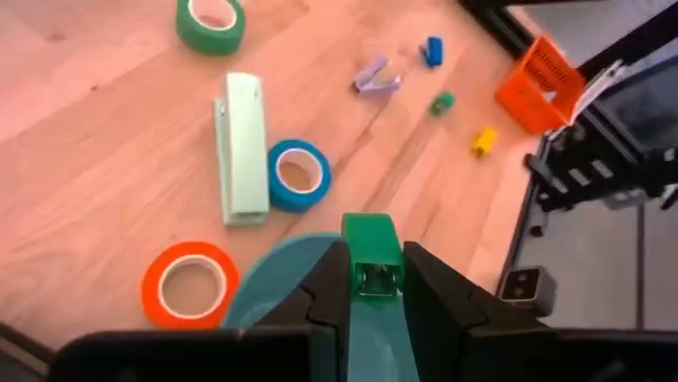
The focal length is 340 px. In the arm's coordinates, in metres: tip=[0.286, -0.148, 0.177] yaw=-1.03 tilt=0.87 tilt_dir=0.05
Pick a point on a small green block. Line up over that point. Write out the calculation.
Small green block: pixel (371, 249)
Where the gripper would land: (373, 254)
Error right in the image: about -0.004 m
Error up in the image: about 0.000 m
Image right, in the arm's axes = (cos(yaw), sin(yaw)) = (cos(-1.03), sin(-1.03)) = (0.515, -0.857)
Image up, in the arm's axes = (-sin(yaw), cos(yaw)) = (0.857, 0.515)
Move = error right * image right + error up * image up = -0.004 * (0.515, -0.857) + 0.000 * (0.857, 0.515) = (-0.002, 0.003) m
Target = tip + move = (0.286, -0.148) + (-0.002, 0.003) = (0.284, -0.145) m
Distance to move = sqrt((-0.002)^2 + 0.003^2) = 0.004 m
Already lined up (within 0.02 m)? 0.004 < 0.02, so yes
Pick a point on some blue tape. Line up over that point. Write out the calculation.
Blue tape: pixel (298, 175)
Where the gripper would land: (373, 254)
Error right in the image: about 0.044 m (as if seen from straight overhead; perspective puts the point's pixel left of the landing spot)
Error up in the image: about 0.115 m
Image right, in the arm's axes = (cos(yaw), sin(yaw)) = (cos(-1.03), sin(-1.03)) = (0.515, -0.857)
Image up, in the arm's axes = (-sin(yaw), cos(yaw)) = (0.857, 0.515)
Move = error right * image right + error up * image up = 0.044 * (0.515, -0.857) + 0.115 * (0.857, 0.515) = (0.121, 0.022) m
Target = tip + move = (0.286, -0.148) + (0.121, 0.022) = (0.407, -0.126) m
Distance to move = sqrt(0.121^2 + 0.022^2) = 0.123 m
Already lined up (within 0.02 m)? 0.123 >= 0.02, so no
